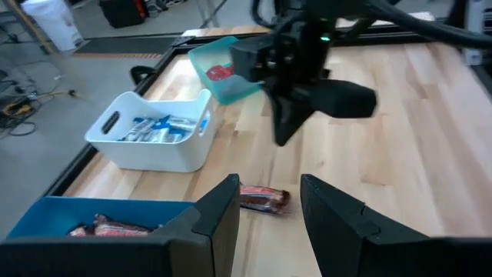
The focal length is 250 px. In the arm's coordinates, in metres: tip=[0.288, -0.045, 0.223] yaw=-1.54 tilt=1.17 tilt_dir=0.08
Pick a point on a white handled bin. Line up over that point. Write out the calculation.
White handled bin: at (180, 157)
Going straight down, the gripper lands: below the picture
Gap right in the picture ≈ -0.139 m
Gap up in the picture ≈ 0.200 m
Picture right, in the arm's axes = (cos(yaw), sin(yaw)) = (cos(-1.54), sin(-1.54)) = (0.031, -1.000)
Picture up, in the arm's axes = (-sin(yaw), cos(yaw)) = (1.000, 0.031)
Move = gap right · picture right + gap up · picture up = -0.139 · (0.031, -1.000) + 0.200 · (1.000, 0.031) = (0.196, 0.145) m
Target = tip + move = (0.288, -0.045) + (0.196, 0.145) = (0.484, 0.100) m
Length of the move = √(0.196² + 0.145²) = 0.244 m
Lined up before moving (within 0.02 m)? 0.244 ≥ 0.02, so no
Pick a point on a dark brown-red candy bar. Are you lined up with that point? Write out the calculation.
Dark brown-red candy bar: at (260, 198)
Going straight down, the gripper lands: below the picture
Gap right in the picture ≈ -0.019 m
Gap up in the picture ≈ 0.138 m
Picture right, in the arm's axes = (cos(yaw), sin(yaw)) = (cos(-1.54), sin(-1.54)) = (0.031, -1.000)
Picture up, in the arm's axes = (-sin(yaw), cos(yaw)) = (1.000, 0.031)
Move = gap right · picture right + gap up · picture up = -0.019 · (0.031, -1.000) + 0.138 · (1.000, 0.031) = (0.137, 0.023) m
Target = tip + move = (0.288, -0.045) + (0.137, 0.023) = (0.425, -0.022) m
Length of the move = √(0.137² + 0.023²) = 0.139 m
Lined up (within 0.02 m)? 0.139 ≥ 0.02, so no
